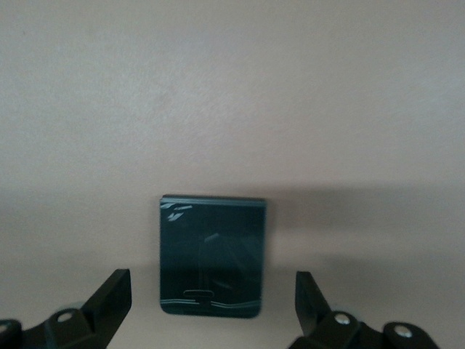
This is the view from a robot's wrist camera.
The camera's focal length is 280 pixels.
fingers to the black phone seen at (x=211, y=254) how far
In m, please. Return JSON. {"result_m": 0.029}
